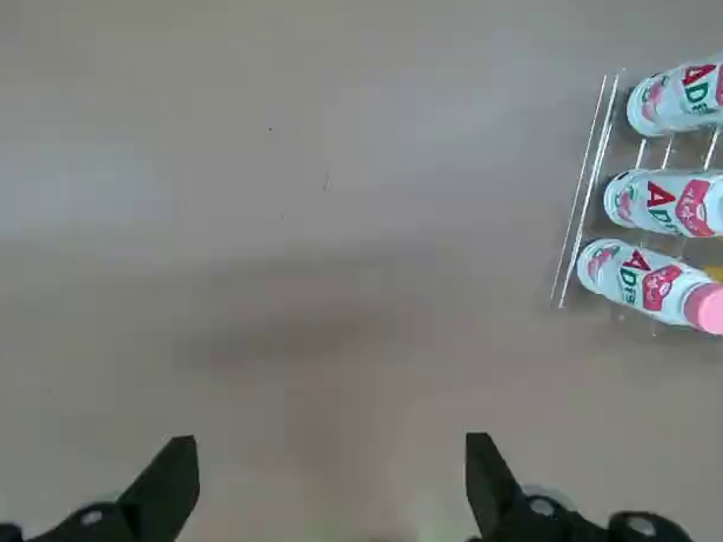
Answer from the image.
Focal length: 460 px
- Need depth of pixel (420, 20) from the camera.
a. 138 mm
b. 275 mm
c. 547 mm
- c
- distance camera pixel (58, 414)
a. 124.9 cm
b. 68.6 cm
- b
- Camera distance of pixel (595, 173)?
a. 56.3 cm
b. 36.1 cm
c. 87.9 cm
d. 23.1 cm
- a
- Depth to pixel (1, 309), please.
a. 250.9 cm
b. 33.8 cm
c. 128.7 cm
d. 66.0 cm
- d
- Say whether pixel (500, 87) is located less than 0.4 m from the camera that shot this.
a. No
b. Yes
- a
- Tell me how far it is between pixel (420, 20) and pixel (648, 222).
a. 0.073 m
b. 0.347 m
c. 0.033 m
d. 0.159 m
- b
